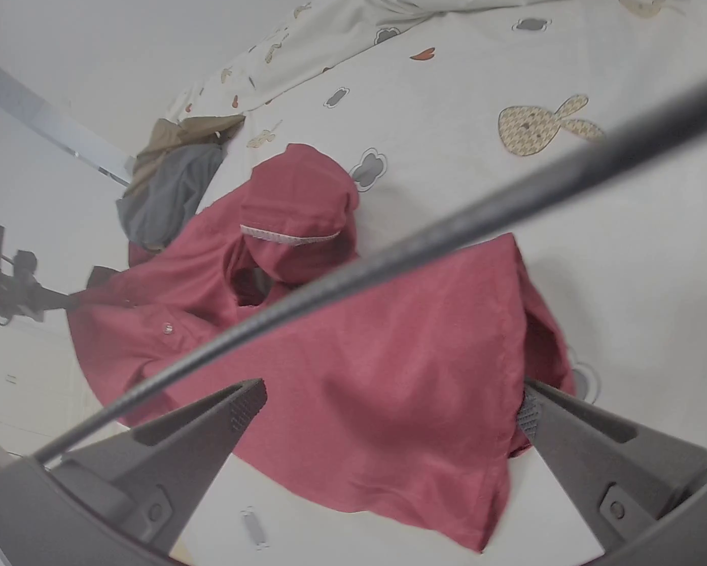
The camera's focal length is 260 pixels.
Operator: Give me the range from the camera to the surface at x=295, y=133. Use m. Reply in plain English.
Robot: The estimated depth of the surface at x=295, y=133 from the camera is 0.367 m.
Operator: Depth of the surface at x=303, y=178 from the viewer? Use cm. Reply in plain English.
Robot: The surface at x=303, y=178 has a depth from the camera of 14.7 cm.
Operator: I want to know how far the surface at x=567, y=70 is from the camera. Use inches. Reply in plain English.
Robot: Relative to the camera, the surface at x=567, y=70 sits at a depth of 5.4 in.
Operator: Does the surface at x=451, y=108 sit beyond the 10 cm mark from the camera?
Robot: yes
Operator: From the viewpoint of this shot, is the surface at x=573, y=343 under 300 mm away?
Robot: yes
